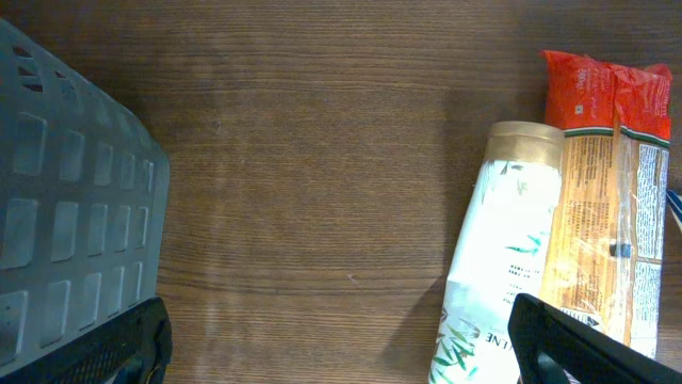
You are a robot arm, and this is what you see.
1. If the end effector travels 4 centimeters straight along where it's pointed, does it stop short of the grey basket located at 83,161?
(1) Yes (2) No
1
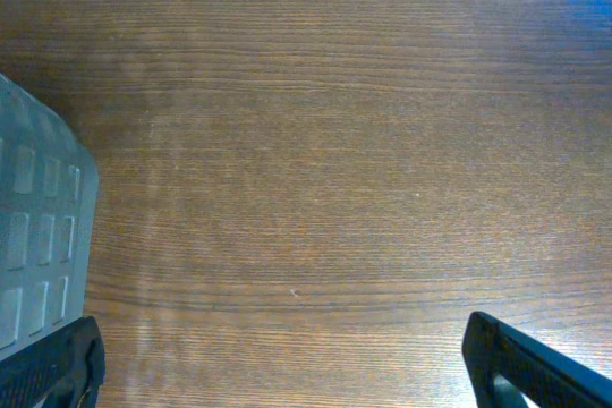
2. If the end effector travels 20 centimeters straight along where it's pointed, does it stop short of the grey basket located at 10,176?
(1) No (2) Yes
1
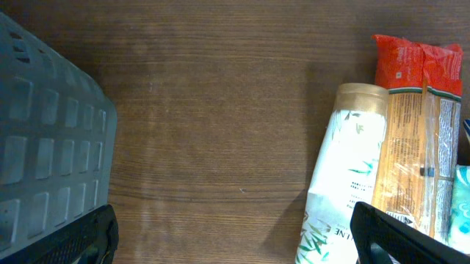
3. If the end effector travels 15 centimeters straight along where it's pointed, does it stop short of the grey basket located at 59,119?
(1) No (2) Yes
1
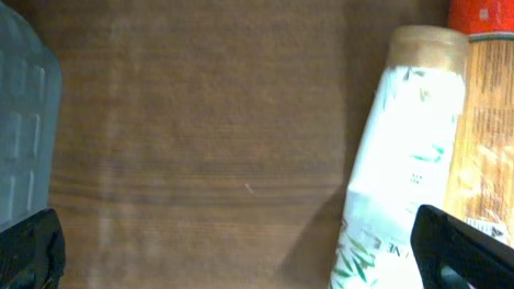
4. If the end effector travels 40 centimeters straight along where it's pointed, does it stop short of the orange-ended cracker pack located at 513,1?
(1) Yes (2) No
2
